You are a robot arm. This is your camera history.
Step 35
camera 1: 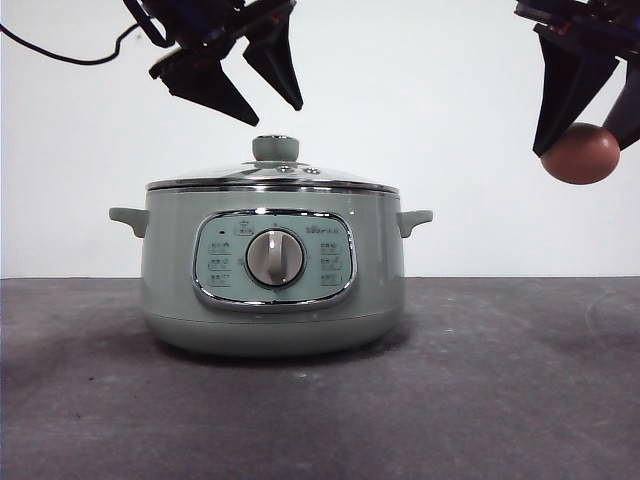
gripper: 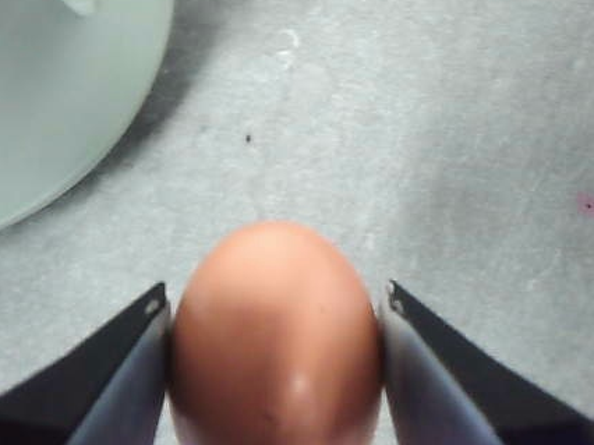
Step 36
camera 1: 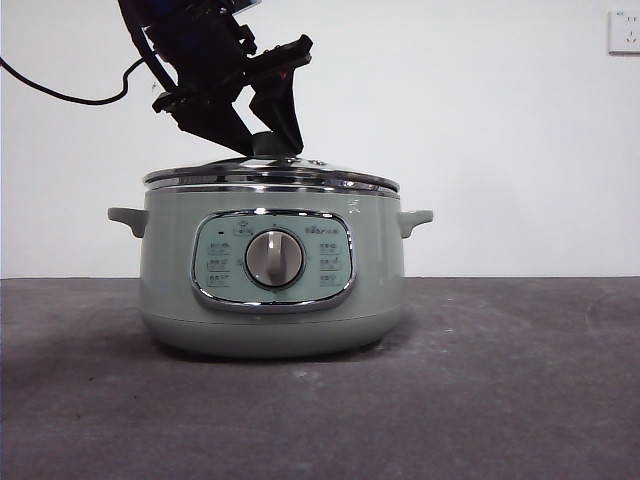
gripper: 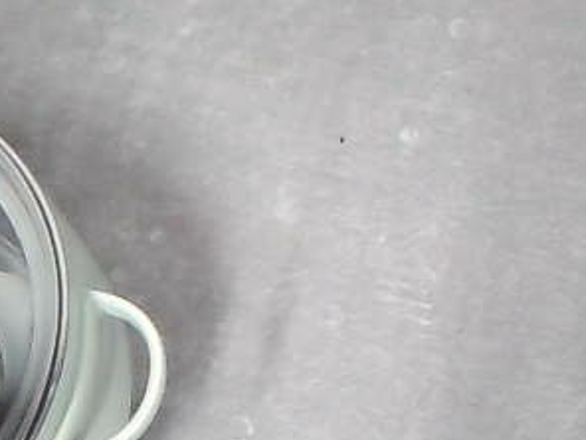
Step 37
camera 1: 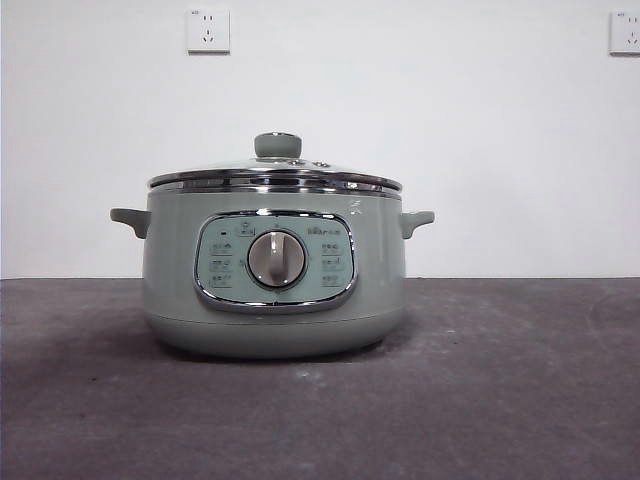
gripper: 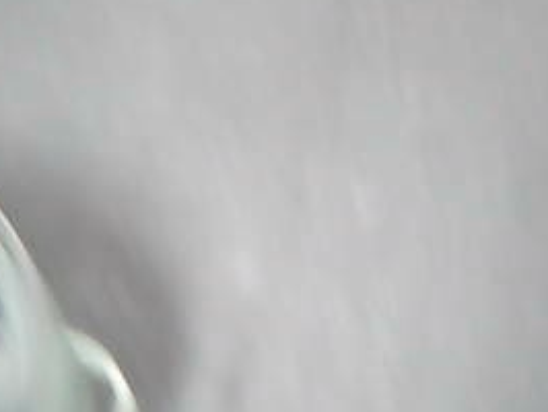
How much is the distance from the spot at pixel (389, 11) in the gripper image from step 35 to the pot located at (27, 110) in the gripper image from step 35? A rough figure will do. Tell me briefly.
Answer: roughly 183 mm
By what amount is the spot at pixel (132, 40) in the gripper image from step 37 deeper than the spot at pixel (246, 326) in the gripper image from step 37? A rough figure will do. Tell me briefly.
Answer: About 106 mm further away.
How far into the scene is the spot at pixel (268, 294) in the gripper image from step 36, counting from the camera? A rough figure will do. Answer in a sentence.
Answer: I'd estimate 486 mm.
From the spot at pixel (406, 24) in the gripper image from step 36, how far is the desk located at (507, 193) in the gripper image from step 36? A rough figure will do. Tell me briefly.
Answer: Around 128 mm, point to point.
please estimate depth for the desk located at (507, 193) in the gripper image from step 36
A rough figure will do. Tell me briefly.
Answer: Roughly 509 mm.
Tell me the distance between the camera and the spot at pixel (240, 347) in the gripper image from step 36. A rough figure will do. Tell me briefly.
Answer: 473 mm from the camera.
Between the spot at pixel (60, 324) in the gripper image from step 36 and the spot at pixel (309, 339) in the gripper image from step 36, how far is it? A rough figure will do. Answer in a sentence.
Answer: I'd say 170 mm.
